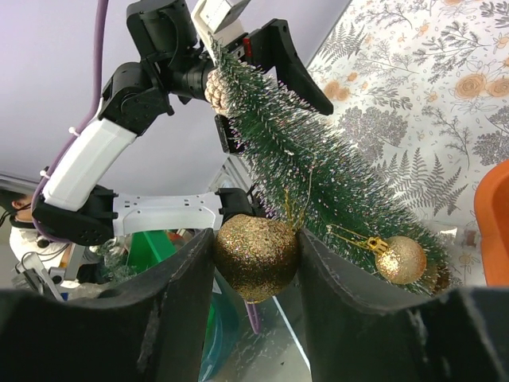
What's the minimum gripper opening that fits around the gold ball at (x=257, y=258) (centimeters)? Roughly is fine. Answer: 4
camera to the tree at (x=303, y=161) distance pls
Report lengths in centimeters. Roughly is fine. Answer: 23
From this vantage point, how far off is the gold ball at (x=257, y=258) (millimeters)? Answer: 126
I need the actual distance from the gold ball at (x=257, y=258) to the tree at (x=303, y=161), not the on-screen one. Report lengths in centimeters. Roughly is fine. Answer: 12
